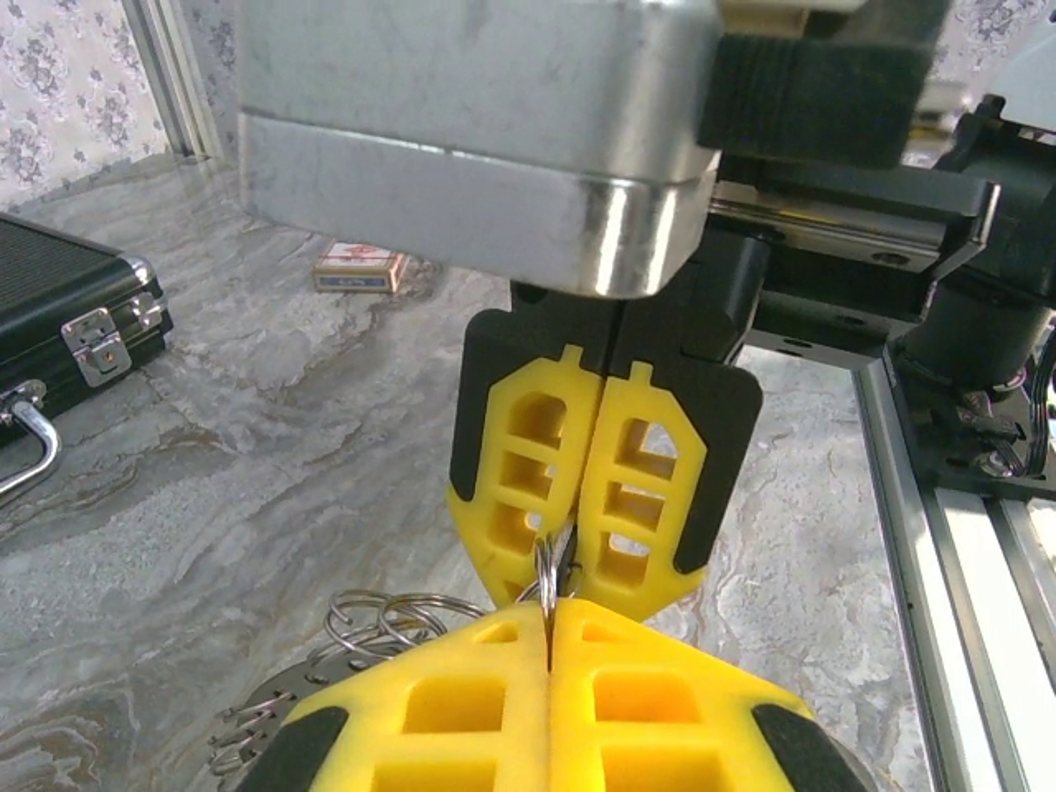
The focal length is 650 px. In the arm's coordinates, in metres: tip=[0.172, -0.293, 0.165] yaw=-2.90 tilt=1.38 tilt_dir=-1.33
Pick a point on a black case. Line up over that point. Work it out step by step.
Black case: at (86, 317)
Spot straight below the gripper: (545, 640)
Error right in the picture: about -0.247 m
Error up in the picture: about 0.248 m
Picture right, in the arm's axes = (cos(yaw), sin(yaw)) = (cos(-2.90), sin(-2.90)) = (-0.971, -0.239)
Picture up, in the arm's axes = (-sin(yaw), cos(yaw)) = (0.239, -0.971)
Move = error right * picture right + error up * picture up = -0.247 * (-0.971, -0.239) + 0.248 * (0.239, -0.971) = (0.299, -0.182) m
New position = tip + move = (0.172, -0.293) + (0.299, -0.182) = (0.471, -0.475) m
Length of the move = sqrt(0.299^2 + (-0.182)^2) = 0.350 m
Lined up already (within 0.02 m)? 0.350 >= 0.02, so no
